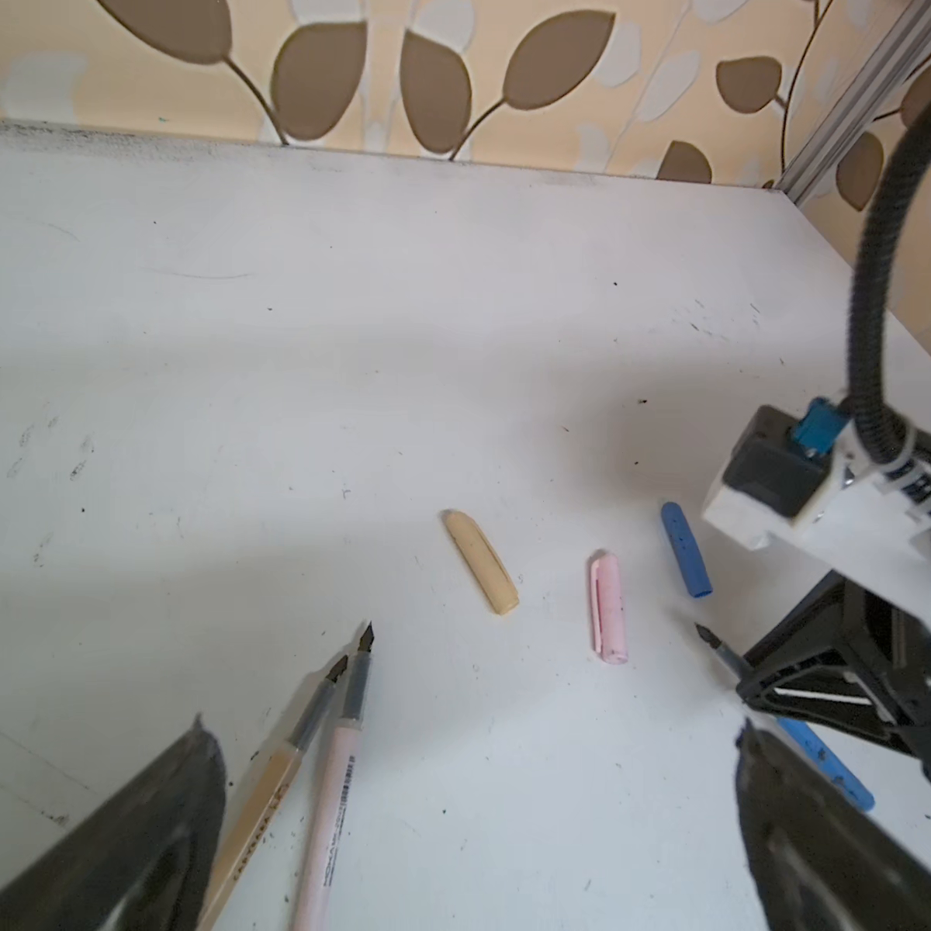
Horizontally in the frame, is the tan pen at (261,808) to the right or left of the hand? Left
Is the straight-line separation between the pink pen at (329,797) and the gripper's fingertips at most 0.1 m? No
